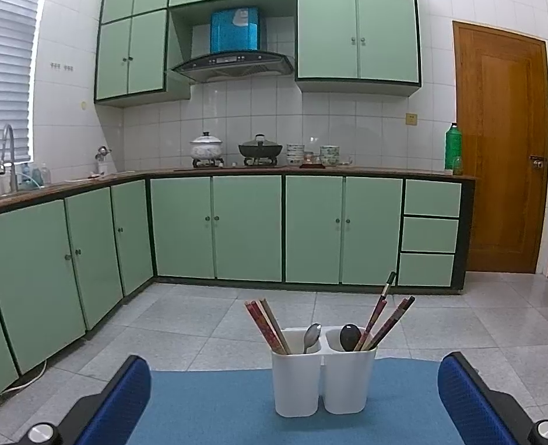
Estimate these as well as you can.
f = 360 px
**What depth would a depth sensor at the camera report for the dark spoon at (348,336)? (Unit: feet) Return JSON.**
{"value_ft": 1.6}

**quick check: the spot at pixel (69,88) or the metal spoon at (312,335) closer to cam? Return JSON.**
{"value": "metal spoon at (312,335)"}

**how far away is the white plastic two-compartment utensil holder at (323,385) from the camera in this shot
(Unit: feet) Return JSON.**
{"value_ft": 1.6}

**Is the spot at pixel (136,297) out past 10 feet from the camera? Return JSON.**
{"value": false}

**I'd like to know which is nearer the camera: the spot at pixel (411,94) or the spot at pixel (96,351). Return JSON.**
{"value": "spot at pixel (96,351)"}

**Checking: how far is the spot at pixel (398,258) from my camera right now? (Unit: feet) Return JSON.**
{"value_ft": 6.9}

